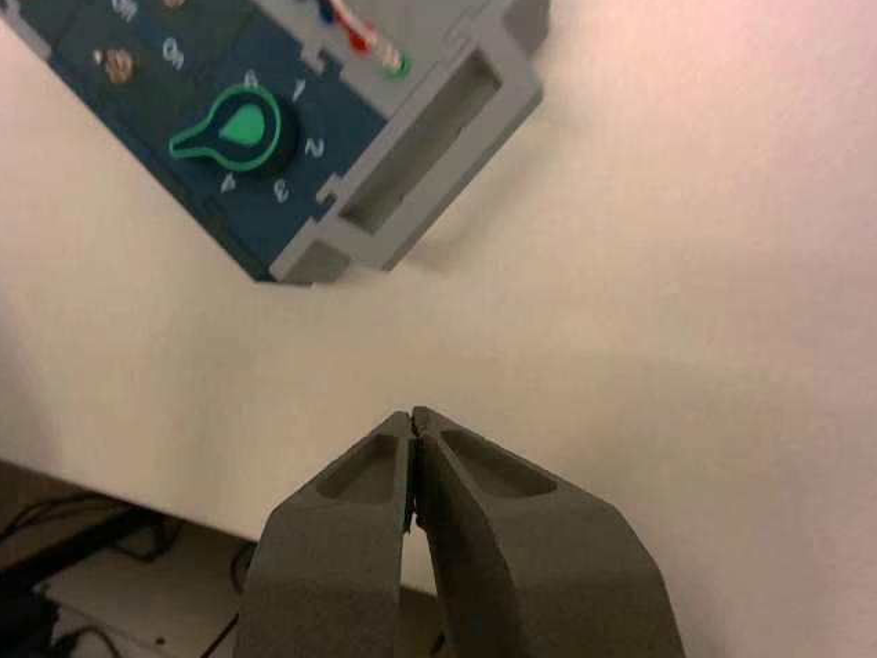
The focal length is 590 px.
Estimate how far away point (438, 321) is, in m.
0.372
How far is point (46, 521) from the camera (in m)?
0.695
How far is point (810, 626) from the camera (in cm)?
31.3
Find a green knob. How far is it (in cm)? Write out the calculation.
Pixel: (242, 138)
Edges: (226, 169), (245, 86)
Size in pixels = sqrt((245 - 226)^2 + (169 - 86)^2) = 85 px
Physical size ≈ 4.2 cm
Depth = focal length * physical size / size in pixels = 590 * 4.2 / 85 = 29.2 cm
